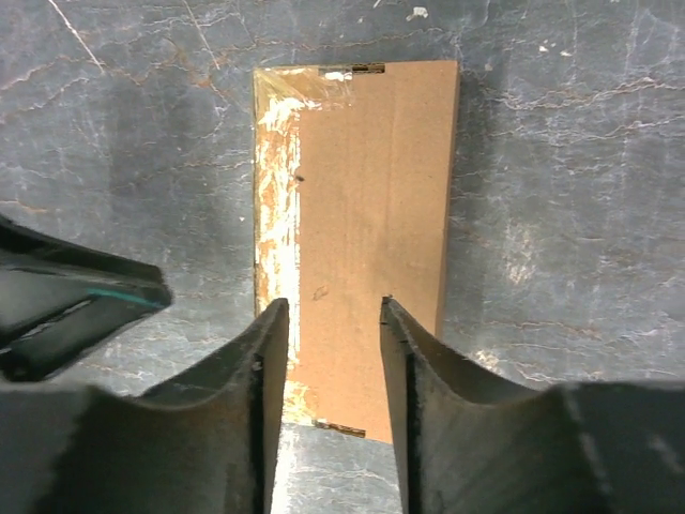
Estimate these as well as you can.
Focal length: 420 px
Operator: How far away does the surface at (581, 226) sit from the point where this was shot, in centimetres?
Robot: Depth: 21.2 centimetres.
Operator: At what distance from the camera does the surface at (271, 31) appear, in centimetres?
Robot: Close to 24.0 centimetres.
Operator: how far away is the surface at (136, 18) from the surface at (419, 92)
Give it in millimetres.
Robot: I get 203 millimetres.
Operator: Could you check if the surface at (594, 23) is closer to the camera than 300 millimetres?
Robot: Yes
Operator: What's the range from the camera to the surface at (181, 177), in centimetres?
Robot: About 27.7 centimetres.
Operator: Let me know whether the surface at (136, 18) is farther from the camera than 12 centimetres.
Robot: Yes
